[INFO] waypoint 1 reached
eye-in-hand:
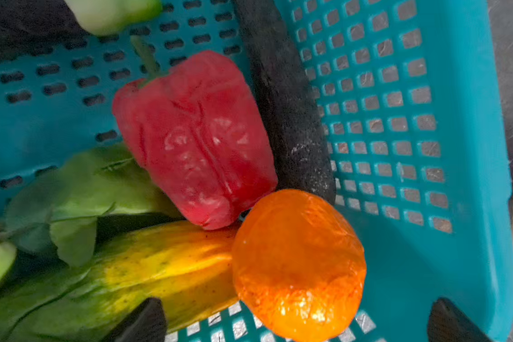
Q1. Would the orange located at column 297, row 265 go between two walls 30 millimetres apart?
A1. No.

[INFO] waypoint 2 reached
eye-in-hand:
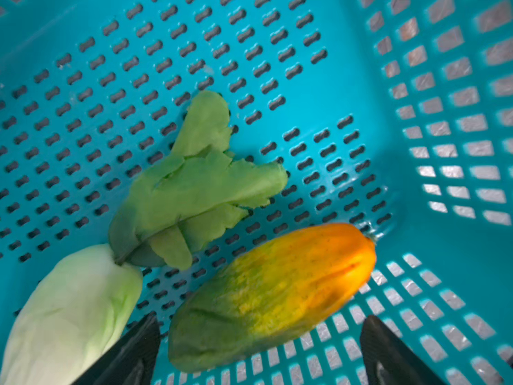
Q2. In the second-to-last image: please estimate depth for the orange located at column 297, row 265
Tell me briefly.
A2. Along the camera's viewing axis, the orange located at column 297, row 265 is 112 millimetres out.

